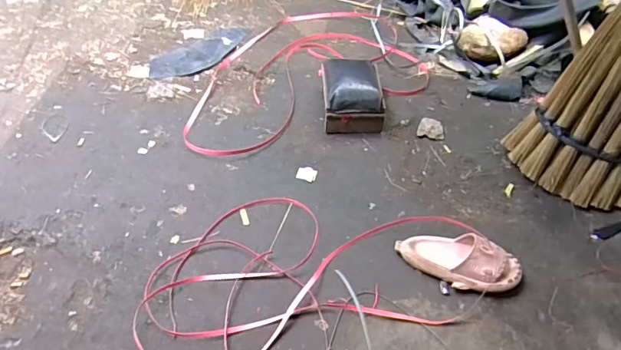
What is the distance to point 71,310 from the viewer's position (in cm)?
97.1

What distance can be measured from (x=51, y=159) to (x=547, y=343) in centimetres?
130.1

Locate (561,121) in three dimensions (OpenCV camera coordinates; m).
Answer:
(0.602, -0.128, 1.098)

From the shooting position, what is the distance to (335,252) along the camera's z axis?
1.06m

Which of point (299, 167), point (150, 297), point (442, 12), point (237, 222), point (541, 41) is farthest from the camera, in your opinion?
point (442, 12)

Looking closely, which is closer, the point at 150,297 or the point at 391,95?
the point at 150,297

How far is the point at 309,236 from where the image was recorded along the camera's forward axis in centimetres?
109.7

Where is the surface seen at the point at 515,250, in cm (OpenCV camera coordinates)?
(48.0, 17.7, 107.3)

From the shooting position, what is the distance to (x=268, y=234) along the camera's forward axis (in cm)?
110.5

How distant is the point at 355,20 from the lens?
176.0cm

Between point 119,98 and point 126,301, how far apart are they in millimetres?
724

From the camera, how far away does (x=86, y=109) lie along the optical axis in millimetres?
1400

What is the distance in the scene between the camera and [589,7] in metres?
1.35

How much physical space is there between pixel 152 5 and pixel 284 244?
127.2 cm

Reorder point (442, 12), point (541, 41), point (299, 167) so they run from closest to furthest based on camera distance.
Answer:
1. point (299, 167)
2. point (541, 41)
3. point (442, 12)

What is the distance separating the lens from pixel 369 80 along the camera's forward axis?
130.5cm

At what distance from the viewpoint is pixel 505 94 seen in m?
1.42

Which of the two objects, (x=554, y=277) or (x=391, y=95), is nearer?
(x=554, y=277)

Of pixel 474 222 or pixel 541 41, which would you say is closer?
pixel 474 222

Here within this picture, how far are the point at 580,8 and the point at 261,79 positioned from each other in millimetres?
1007

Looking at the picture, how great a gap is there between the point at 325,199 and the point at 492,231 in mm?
415

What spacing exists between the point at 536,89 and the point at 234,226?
3.365 feet

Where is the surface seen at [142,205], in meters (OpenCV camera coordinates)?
(-0.423, 0.077, 1.158)
